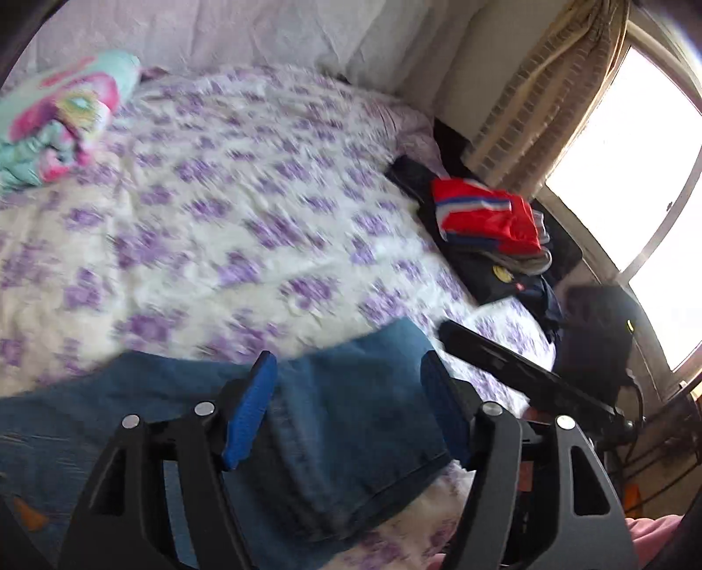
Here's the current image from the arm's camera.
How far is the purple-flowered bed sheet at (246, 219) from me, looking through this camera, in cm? 28.5 cm
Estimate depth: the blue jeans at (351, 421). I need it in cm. 16.8 cm
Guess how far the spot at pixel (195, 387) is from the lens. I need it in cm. 13.1 cm
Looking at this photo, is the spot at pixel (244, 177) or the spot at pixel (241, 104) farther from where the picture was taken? The spot at pixel (241, 104)
